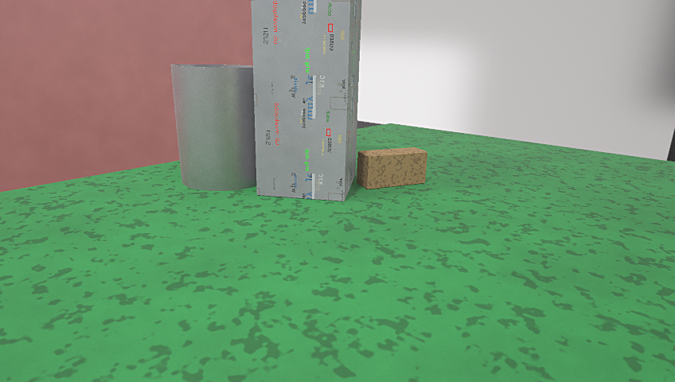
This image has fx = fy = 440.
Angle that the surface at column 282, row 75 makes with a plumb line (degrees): 0
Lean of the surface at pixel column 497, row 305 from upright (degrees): 90
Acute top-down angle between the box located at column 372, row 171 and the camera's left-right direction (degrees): 24
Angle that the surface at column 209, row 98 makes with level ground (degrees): 90
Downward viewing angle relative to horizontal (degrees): 17
